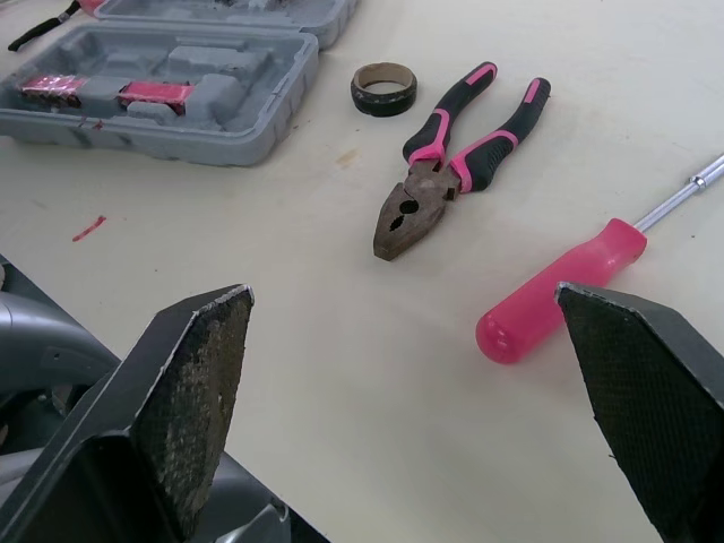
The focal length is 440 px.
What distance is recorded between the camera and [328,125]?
27.0cm

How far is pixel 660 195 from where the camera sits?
0.687 feet

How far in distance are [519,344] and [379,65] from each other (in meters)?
0.213

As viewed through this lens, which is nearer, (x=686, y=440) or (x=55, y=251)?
(x=686, y=440)

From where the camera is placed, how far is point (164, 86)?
0.279m

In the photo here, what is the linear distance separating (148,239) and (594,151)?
23.6cm

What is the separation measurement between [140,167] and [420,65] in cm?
19.2

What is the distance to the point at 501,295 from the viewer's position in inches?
7.29

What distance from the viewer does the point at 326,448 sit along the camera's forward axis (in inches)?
6.07

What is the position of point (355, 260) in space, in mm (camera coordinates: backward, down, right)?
(-206, -5, -3)

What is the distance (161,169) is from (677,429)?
0.874 ft

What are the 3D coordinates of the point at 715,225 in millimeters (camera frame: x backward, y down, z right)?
(-194, -20, 158)

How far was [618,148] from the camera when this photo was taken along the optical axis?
231 mm

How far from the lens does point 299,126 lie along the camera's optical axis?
27.2 centimetres

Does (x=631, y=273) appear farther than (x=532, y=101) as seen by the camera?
No

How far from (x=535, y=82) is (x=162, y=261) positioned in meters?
0.229

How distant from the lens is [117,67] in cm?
31.9

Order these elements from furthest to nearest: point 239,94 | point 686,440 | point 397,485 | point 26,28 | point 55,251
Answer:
point 26,28 → point 239,94 → point 55,251 → point 397,485 → point 686,440

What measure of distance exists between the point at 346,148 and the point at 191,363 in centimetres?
20.7

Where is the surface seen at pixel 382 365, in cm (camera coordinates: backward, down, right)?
(-17.2, 3.7, 0.8)

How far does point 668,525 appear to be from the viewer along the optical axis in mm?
66

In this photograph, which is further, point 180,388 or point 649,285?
point 649,285

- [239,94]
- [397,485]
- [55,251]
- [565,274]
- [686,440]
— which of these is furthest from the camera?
[239,94]
